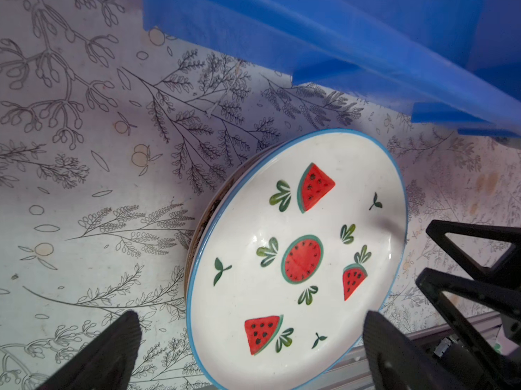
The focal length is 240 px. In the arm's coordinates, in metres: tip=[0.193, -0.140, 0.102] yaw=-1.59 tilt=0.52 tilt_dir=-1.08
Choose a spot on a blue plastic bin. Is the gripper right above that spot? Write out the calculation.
Blue plastic bin: pixel (478, 45)
Spot straight below the gripper: (208, 259)
Error right in the picture ≈ 0.325 m
Error up in the picture ≈ 0.161 m
Picture right, in the arm's axes = (cos(yaw), sin(yaw)) = (cos(-1.59), sin(-1.59)) = (-0.019, -1.000)
Picture up, in the arm's axes = (-sin(yaw), cos(yaw)) = (1.000, -0.019)
Move = error right * picture right + error up * picture up = 0.325 * (-0.019, -1.000) + 0.161 * (1.000, -0.019) = (0.155, -0.328) m
Goal = tip + move = (0.193, -0.140) + (0.155, -0.328) = (0.348, -0.468) m
Distance to move = sqrt(0.155^2 + (-0.328)^2) = 0.363 m
Lined up (within 0.02 m)? 0.363 >= 0.02, so no
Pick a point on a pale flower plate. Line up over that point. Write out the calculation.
Pale flower plate: pixel (296, 262)
Spot straight below the gripper: (208, 259)
Error right in the picture ≈ 0.072 m
Error up in the picture ≈ -0.024 m
Picture right, in the arm's axes = (cos(yaw), sin(yaw)) = (cos(-1.59), sin(-1.59)) = (-0.019, -1.000)
Picture up, in the arm's axes = (-sin(yaw), cos(yaw)) = (1.000, -0.019)
Move = error right * picture right + error up * picture up = 0.072 * (-0.019, -1.000) + (-0.024) * (1.000, -0.019) = (-0.025, -0.072) m
Goal = tip + move = (0.193, -0.140) + (-0.025, -0.072) = (0.168, -0.212) m
Distance to move = sqrt((-0.025)^2 + (-0.072)^2) = 0.076 m
Lined up before the move (within 0.02 m)? 0.076 >= 0.02, so no
